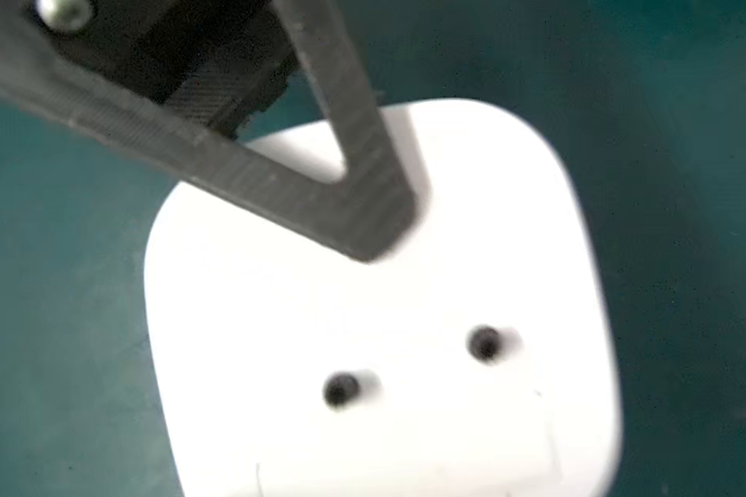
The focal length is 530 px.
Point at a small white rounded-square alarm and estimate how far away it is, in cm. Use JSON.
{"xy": [395, 403], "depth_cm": 10.4}
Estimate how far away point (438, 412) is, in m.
0.104
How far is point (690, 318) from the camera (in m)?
0.205
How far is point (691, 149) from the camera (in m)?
0.215
